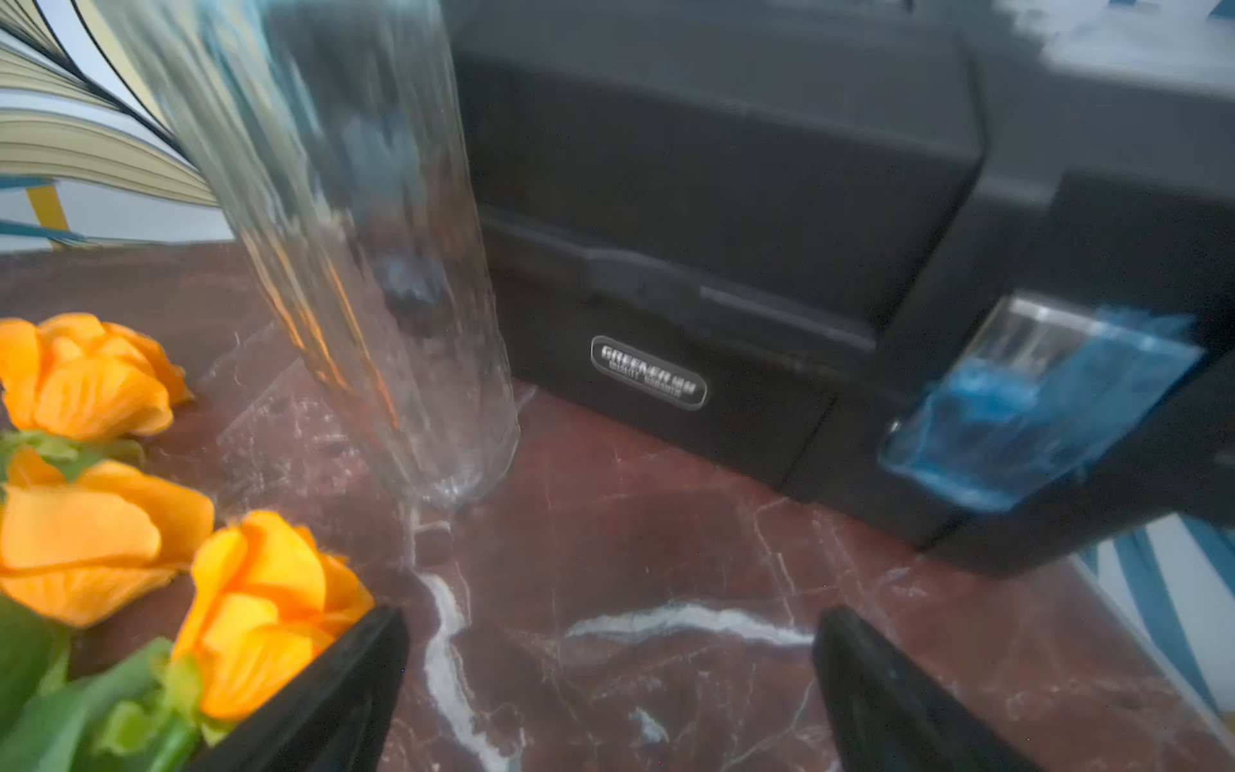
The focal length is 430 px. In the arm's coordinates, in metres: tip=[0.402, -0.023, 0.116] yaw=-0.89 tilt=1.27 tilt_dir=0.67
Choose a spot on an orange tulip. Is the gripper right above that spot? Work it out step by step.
Orange tulip: at (92, 381)
Going straight down, the gripper lands at: (597, 731)
Offset right in the image: about -0.253 m
Offset up in the image: about 0.116 m
Image right, in the arm's axes = (cos(yaw), sin(yaw)) = (cos(-0.89), sin(-0.89)) = (0.629, -0.777)
Image up, in the arm's axes = (-sin(yaw), cos(yaw)) = (0.777, 0.629)
Move = offset right * image right + offset up * image up = -0.253 * (0.629, -0.777) + 0.116 * (0.777, 0.629) = (-0.069, 0.270) m
Target = tip + move = (0.402, -0.023) + (-0.069, 0.270) = (0.333, 0.247) m
Length of the move = sqrt((-0.069)^2 + 0.270^2) = 0.279 m
Lined up (within 0.02 m)? 0.279 >= 0.02, so no
